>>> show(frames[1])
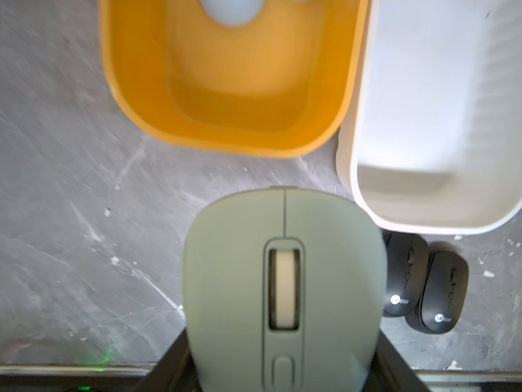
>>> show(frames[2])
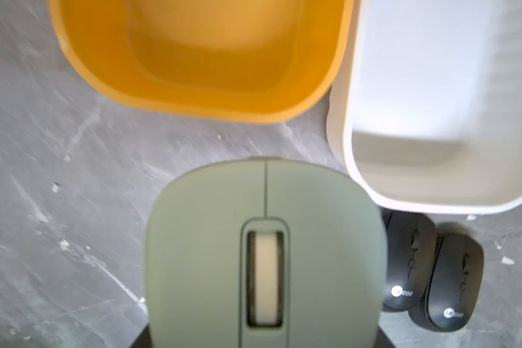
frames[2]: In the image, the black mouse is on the right.
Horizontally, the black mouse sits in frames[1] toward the right.
